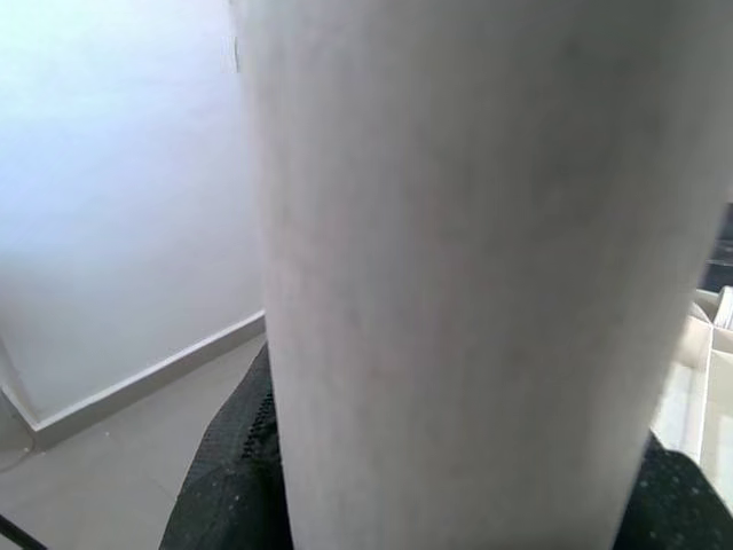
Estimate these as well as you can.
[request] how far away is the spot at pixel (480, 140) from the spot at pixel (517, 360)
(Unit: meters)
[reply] 0.024
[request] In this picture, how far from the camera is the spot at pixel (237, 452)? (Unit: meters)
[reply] 0.064
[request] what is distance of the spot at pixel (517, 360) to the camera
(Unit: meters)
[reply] 0.051
